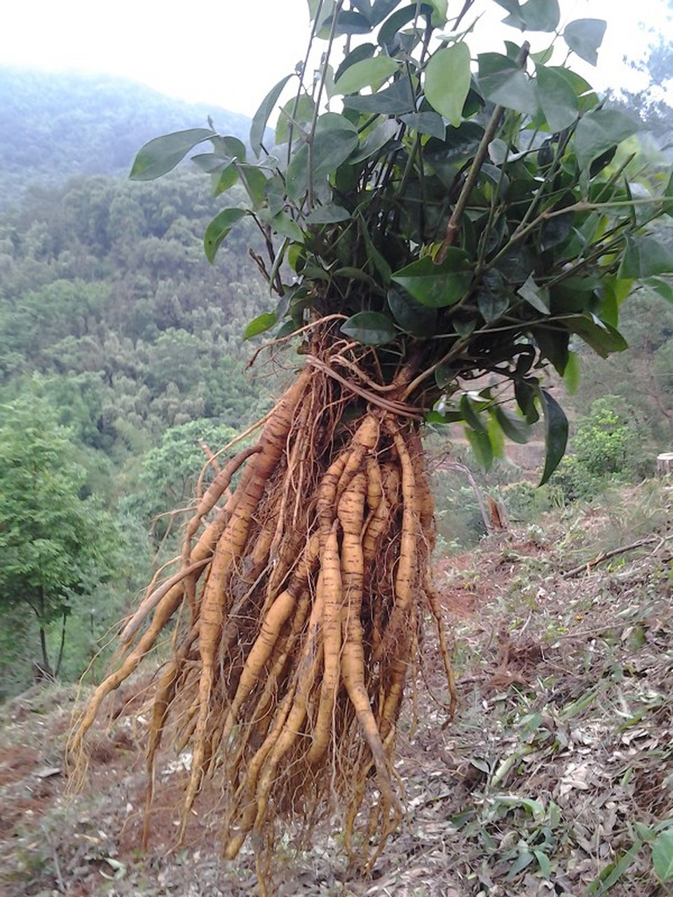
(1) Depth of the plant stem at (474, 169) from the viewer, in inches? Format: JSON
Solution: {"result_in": 21.8}
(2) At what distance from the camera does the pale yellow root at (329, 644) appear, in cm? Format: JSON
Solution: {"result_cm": 63.5}
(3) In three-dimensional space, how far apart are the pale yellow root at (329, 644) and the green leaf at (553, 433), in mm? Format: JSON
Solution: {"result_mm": 257}
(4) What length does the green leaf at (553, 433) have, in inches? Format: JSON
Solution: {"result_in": 3.0}
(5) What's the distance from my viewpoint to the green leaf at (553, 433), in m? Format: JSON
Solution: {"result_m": 0.644}
